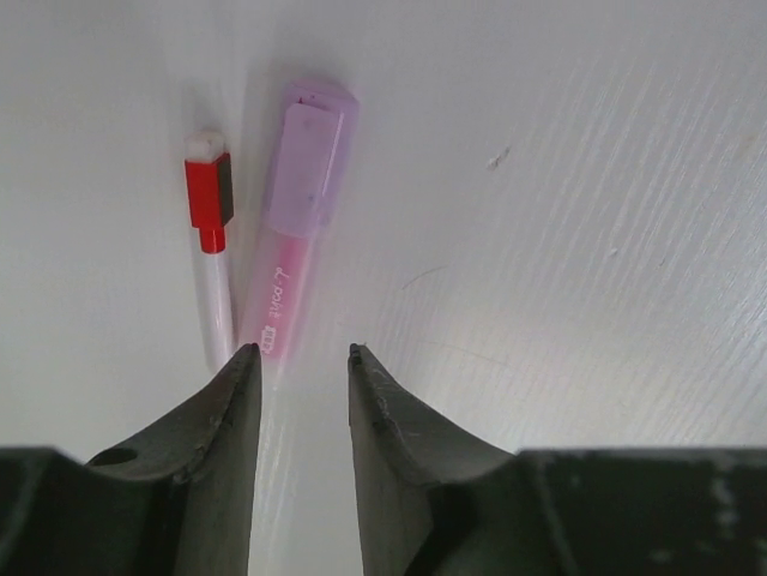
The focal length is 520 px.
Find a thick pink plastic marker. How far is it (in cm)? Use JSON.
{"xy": [320, 105], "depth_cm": 15.8}
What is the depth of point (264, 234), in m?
0.187
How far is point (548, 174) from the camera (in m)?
0.154
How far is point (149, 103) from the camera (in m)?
0.171
